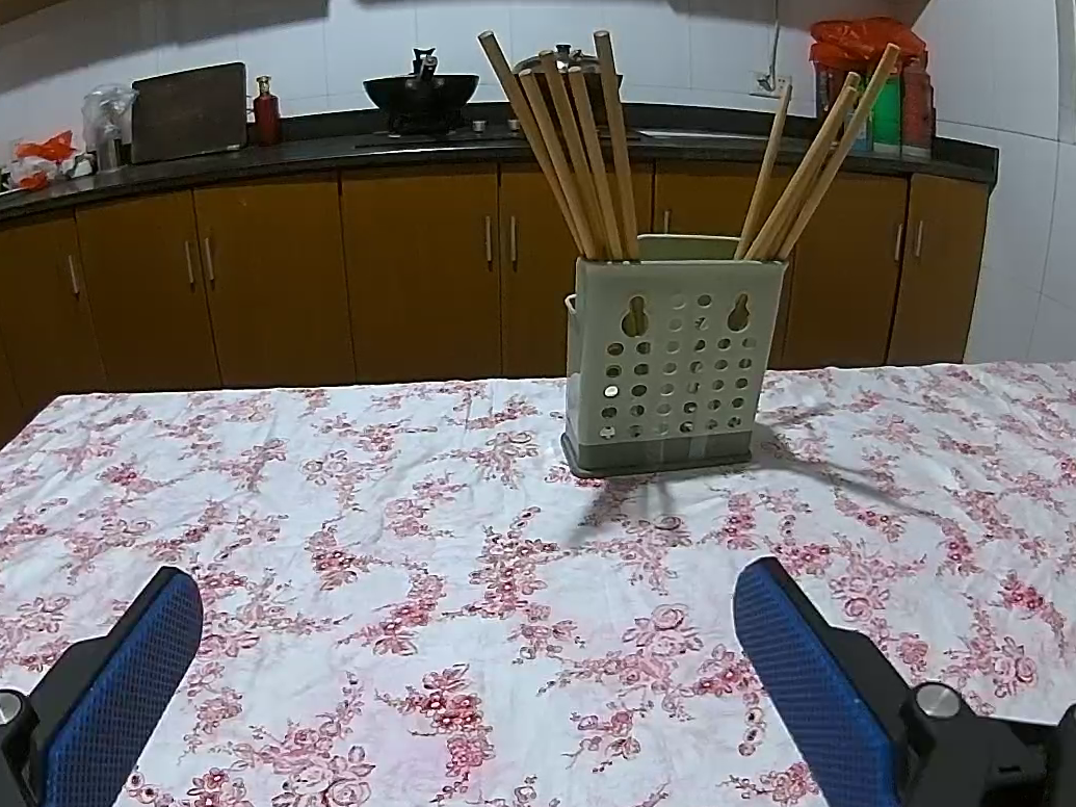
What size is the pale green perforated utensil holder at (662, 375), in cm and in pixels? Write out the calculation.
True size ≈ 15.7 cm
Opposite edges: (668, 470), (679, 235)
Size in the image = √((679 − 668)² + (470 − 235)²) = 235 px
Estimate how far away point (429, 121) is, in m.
1.601
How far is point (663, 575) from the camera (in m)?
0.318
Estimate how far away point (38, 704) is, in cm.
6.9
